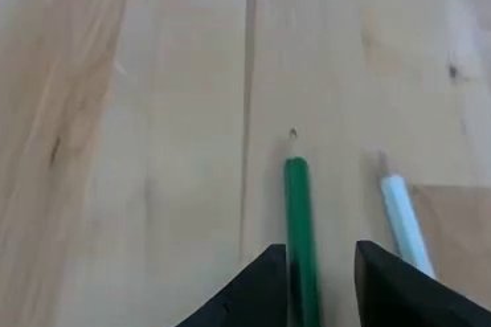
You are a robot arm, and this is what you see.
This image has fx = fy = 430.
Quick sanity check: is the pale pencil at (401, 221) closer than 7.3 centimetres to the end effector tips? yes
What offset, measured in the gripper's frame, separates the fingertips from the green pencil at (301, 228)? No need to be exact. The green pencil at (301, 228) is 0 centimetres left, 0 centimetres up and 1 centimetre forward.
